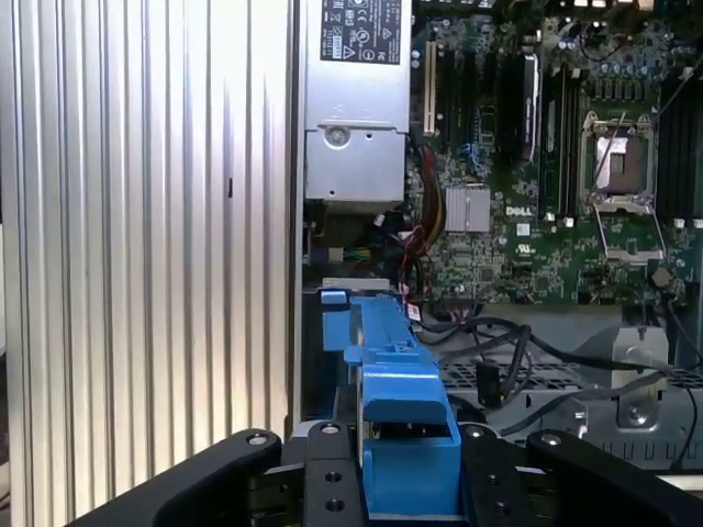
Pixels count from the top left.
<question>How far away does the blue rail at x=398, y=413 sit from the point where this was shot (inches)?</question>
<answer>3.9</answer>
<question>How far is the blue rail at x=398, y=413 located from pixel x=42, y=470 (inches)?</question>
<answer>20.1</answer>
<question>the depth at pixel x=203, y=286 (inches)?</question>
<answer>17.7</answer>
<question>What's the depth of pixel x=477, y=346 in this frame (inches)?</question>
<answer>17.6</answer>
